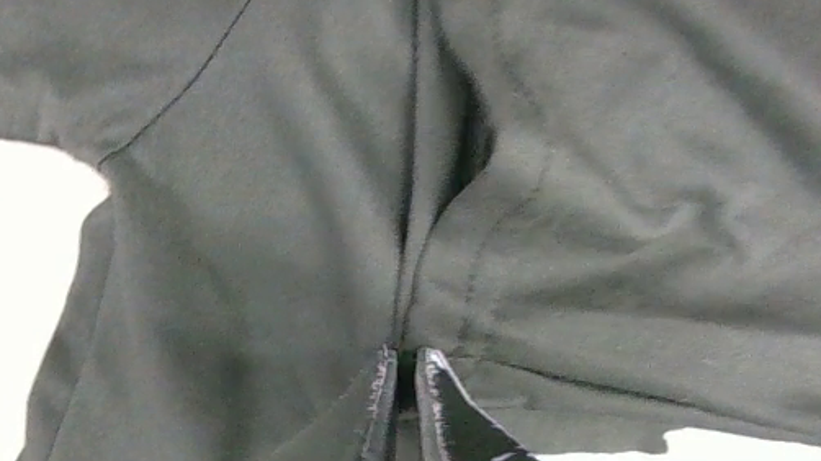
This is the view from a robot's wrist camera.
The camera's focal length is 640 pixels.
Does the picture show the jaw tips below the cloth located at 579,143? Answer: Yes.
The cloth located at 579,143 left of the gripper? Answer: no
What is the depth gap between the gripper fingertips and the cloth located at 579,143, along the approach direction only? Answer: 4.1 cm forward.
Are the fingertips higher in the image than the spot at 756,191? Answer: No.
